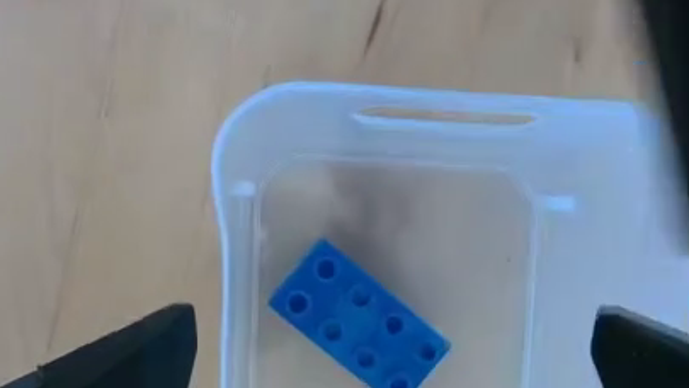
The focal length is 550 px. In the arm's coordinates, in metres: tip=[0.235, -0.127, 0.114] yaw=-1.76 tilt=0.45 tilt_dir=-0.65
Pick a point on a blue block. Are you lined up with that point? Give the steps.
Blue block: pixel (359, 324)
Spot straight below the gripper: (316, 306)
Error right in the image ≈ 0.015 m
Error up in the image ≈ -0.006 m
Image right, in the arm's axes = (cos(yaw), sin(yaw)) = (cos(-1.76), sin(-1.76)) = (-0.188, -0.982)
Image up, in the arm's axes = (-sin(yaw), cos(yaw)) = (0.982, -0.188)
Move = error right × image right + error up × image up = 0.015 × (-0.188, -0.982) + (-0.006) × (0.982, -0.188) = (-0.009, -0.014) m
Goal = tip + move = (0.235, -0.127) + (-0.009, -0.014) = (0.226, -0.141) m
Length of the move = √((-0.009)² + (-0.014)²) = 0.017 m
Lined up (within 0.02 m)? 0.017 < 0.02, so yes
